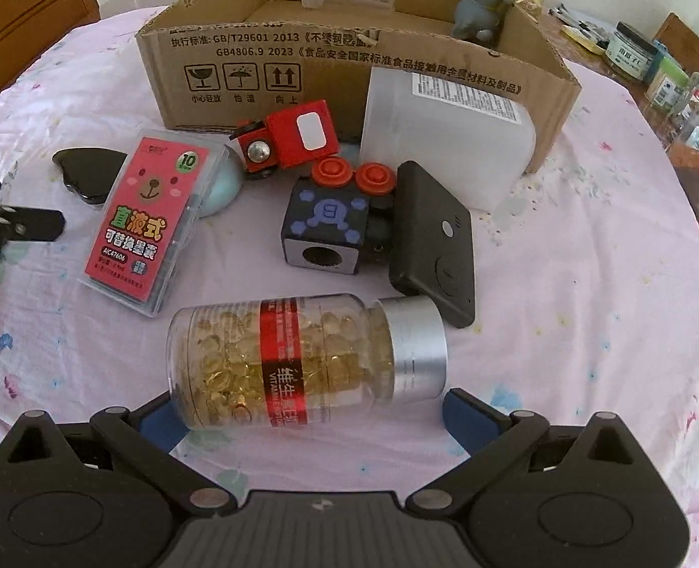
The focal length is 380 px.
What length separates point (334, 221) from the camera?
15.7cm

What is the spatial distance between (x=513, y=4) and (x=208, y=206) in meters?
0.31

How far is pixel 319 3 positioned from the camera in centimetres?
29.7

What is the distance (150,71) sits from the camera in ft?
0.57

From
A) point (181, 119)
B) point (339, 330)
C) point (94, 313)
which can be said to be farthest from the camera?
point (181, 119)

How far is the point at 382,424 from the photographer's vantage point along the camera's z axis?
14.4 cm

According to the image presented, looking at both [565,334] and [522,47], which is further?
[522,47]

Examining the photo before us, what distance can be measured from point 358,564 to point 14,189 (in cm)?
30.7

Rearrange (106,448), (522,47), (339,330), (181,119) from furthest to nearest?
1. (522,47)
2. (181,119)
3. (339,330)
4. (106,448)

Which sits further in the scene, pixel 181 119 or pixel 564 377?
pixel 181 119

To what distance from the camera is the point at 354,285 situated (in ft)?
0.57

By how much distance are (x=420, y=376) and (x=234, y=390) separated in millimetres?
61

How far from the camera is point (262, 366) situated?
0.11m

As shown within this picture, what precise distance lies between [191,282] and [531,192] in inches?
8.13

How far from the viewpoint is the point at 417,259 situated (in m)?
0.14

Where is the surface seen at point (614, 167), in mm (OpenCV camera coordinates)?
(225, -100, 249)

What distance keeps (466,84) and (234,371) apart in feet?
0.58

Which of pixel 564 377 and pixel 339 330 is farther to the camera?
pixel 564 377

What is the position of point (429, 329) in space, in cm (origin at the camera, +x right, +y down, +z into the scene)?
(2.7, 1.5, 12.3)

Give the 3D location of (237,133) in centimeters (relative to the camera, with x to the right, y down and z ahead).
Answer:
(-5.4, -7.4, 16.9)

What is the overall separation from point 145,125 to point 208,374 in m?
0.20

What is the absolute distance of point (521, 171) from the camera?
0.555ft

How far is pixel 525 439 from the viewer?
0.07 m
